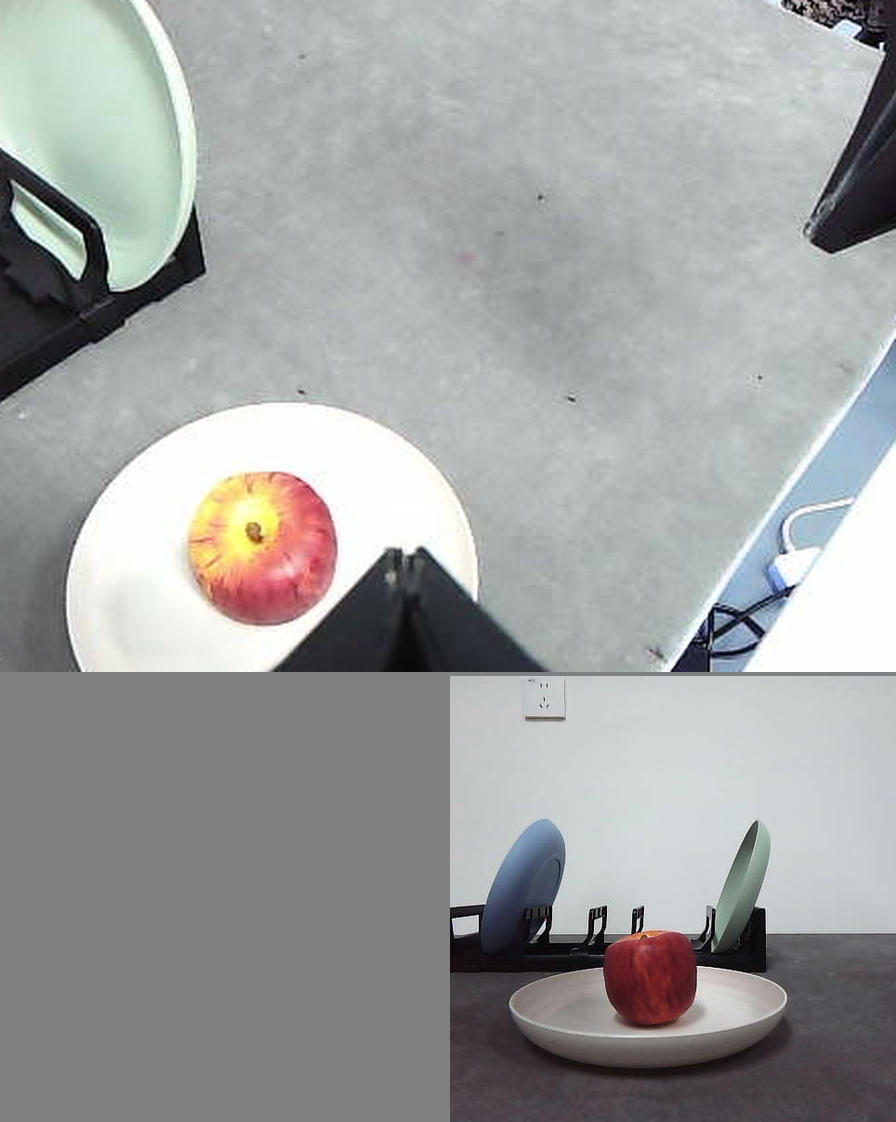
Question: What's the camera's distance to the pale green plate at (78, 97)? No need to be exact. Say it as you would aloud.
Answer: fifty-six centimetres

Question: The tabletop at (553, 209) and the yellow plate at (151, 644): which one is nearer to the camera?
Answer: the yellow plate

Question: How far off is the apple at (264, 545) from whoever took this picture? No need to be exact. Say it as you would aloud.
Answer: forty-five centimetres

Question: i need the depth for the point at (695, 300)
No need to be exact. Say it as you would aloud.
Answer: sixty-three centimetres

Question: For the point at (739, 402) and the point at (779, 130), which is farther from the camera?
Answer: the point at (779, 130)

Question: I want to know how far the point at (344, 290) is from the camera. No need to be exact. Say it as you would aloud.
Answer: sixty-one centimetres

